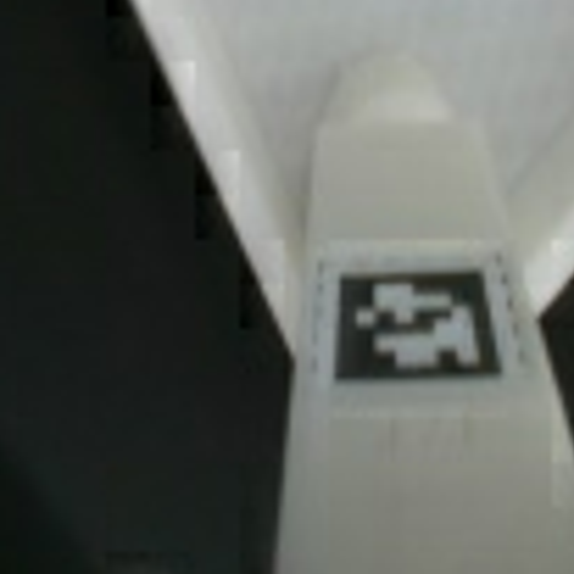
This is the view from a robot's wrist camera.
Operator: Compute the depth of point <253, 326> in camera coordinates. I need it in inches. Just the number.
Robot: 8.2
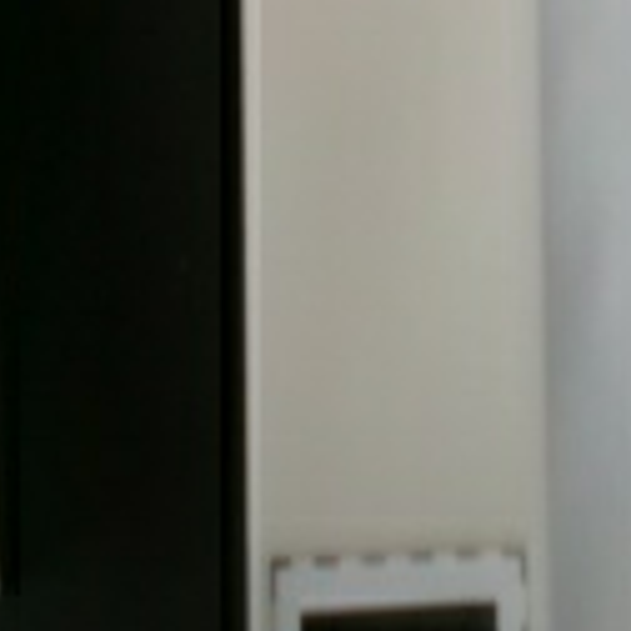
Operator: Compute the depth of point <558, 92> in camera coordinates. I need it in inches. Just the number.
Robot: 4.4
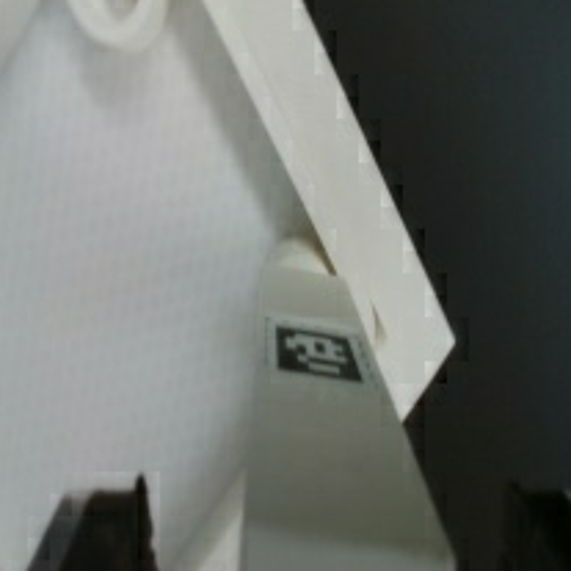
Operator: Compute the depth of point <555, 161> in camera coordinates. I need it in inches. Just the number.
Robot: 7.9
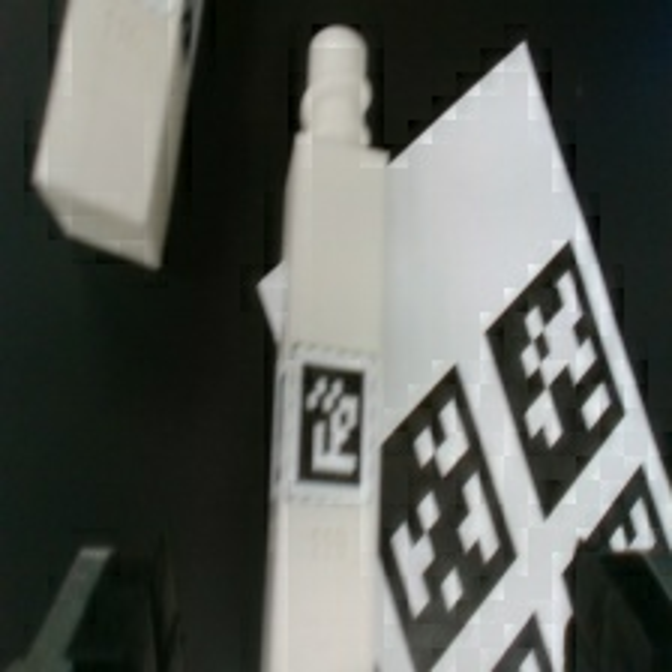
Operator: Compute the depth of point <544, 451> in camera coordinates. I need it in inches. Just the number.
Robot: 7.4
